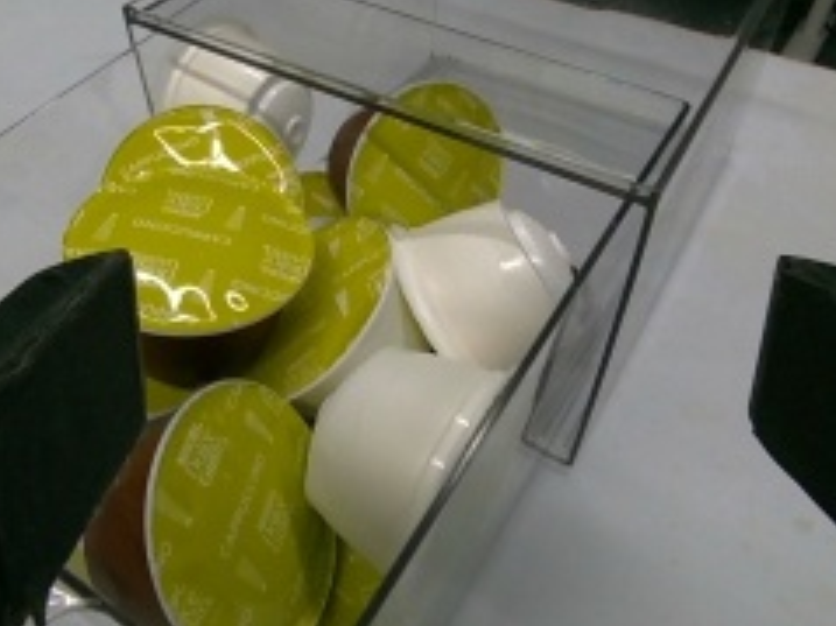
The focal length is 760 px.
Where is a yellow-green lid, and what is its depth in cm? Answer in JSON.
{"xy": [211, 232], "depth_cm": 16.7}
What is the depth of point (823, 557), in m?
0.216
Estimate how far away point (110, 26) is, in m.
0.430
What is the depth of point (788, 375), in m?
0.087
